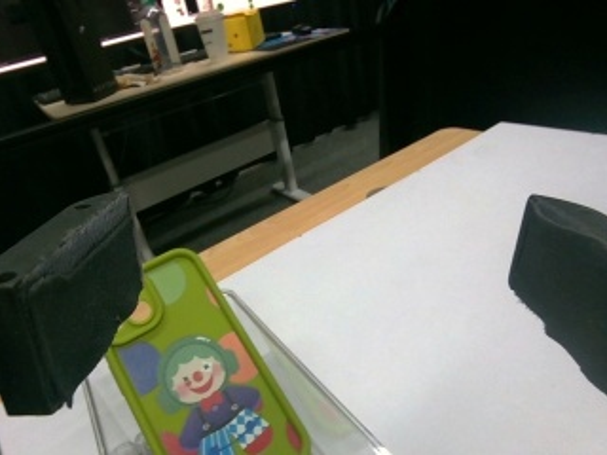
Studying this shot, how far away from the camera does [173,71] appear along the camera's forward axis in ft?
4.14

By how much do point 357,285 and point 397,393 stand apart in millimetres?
117

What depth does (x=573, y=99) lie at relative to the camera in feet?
3.12

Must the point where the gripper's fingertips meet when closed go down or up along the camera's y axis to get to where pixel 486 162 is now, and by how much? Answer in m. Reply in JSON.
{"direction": "up", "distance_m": 0.086}

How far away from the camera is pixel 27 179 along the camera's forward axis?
143.4cm

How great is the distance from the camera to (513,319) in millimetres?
306

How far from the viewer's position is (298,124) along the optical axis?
2.45 m

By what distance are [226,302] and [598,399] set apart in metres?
0.23

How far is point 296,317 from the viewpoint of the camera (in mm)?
348

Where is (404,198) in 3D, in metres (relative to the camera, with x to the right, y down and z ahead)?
(0.120, -0.035, 0.491)

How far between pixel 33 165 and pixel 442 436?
5.296 ft

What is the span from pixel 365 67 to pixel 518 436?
8.536 ft

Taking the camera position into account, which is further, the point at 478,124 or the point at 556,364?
the point at 478,124

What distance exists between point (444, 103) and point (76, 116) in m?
1.06

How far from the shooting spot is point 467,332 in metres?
0.30

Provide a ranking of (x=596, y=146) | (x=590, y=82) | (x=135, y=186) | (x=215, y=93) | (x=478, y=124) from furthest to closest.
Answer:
(x=215, y=93)
(x=135, y=186)
(x=478, y=124)
(x=590, y=82)
(x=596, y=146)

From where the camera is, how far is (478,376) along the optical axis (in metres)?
0.27

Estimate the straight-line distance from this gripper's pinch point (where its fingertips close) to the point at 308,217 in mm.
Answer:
419

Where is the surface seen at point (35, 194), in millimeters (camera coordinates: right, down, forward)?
(-972, -120, 1463)

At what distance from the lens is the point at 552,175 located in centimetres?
47.5

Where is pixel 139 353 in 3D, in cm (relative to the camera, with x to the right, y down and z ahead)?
(-9.5, 7.3, 23.6)

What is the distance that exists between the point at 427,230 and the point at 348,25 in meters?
2.33

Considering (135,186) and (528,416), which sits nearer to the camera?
(528,416)

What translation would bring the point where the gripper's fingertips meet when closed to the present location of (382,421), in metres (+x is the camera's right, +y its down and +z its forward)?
(0.041, 0.118, 0.142)

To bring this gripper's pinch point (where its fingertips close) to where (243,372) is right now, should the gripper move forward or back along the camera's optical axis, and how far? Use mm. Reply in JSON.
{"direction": "forward", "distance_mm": 130}

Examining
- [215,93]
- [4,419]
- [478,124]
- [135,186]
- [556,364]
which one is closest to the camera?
[556,364]

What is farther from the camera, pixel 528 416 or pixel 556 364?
pixel 556 364
